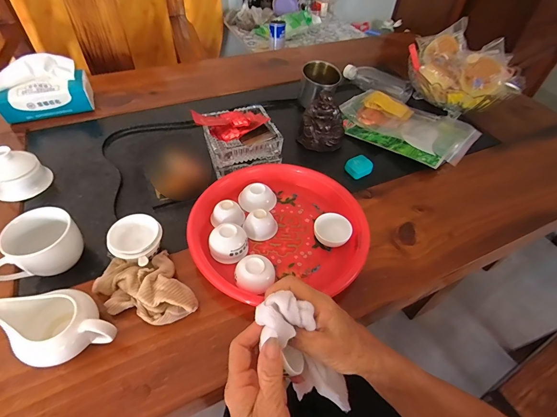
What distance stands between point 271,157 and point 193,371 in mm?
361

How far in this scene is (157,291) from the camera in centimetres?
36.1

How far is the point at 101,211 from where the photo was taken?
19.30 inches

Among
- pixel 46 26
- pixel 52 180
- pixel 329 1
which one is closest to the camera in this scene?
pixel 52 180

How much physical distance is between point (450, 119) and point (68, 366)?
2.563 ft

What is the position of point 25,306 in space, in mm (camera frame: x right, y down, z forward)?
(-269, 104, 330)

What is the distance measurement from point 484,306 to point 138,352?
49.69 inches

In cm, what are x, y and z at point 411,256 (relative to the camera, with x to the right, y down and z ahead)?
(19.6, 7.1, 45.9)

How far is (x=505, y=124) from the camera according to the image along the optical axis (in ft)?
2.46

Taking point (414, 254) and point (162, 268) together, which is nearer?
point (162, 268)

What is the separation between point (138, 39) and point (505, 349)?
6.499 feet

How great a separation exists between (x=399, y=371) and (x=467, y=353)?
1.05 meters

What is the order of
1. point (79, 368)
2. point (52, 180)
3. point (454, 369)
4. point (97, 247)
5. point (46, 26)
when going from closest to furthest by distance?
point (79, 368) → point (97, 247) → point (52, 180) → point (454, 369) → point (46, 26)

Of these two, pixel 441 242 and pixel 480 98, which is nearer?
pixel 441 242

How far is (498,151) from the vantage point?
0.67m

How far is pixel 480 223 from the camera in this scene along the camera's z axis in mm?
533

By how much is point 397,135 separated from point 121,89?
63.0 centimetres

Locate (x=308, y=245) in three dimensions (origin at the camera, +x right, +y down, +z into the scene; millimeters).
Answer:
(45, 55, 461)

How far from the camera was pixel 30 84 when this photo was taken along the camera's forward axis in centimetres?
60.2

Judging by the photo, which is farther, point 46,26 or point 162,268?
point 46,26

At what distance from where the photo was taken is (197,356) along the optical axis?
354mm

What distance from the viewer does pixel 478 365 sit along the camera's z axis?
3.562 ft

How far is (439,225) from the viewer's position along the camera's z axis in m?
0.50
